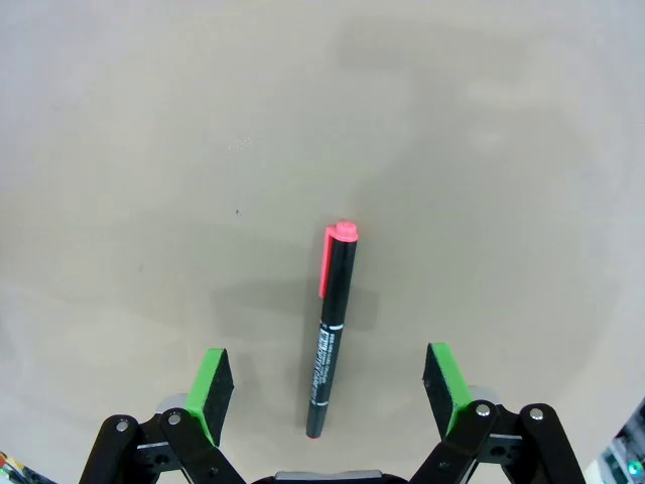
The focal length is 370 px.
Given point (278, 411) and point (139, 204), return the one closer to the camera. -> point (139, 204)
Between point (145, 310) and point (411, 81), what's closest to the camera? -> point (411, 81)
Where along the depth axis is the red-capped pen at (334, 324), counting from the camera? -> 6.4 inches
What's the spatial distance between the red-capped pen at (334, 324) and point (139, 204)? -> 4.2 inches
So which is further, point (68, 432) or point (488, 206)? -> point (68, 432)
